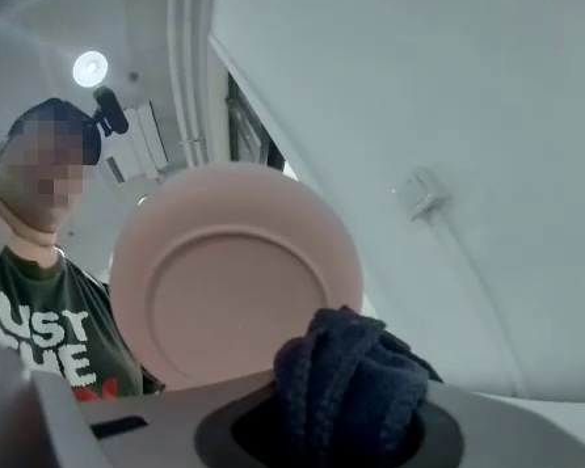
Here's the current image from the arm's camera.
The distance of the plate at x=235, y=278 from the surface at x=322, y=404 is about 11.1 centimeters.
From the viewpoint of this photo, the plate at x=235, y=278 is 15.0 centimeters away.
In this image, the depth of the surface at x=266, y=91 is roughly 99.6 centimeters.
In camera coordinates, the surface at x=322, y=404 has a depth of 5.7 centimeters.
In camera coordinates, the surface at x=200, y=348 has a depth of 15.0 centimeters.
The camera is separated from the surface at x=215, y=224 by 14.0 centimeters.
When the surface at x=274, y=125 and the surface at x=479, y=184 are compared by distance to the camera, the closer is the surface at x=479, y=184.
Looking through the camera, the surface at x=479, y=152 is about 24.2 centimeters away.
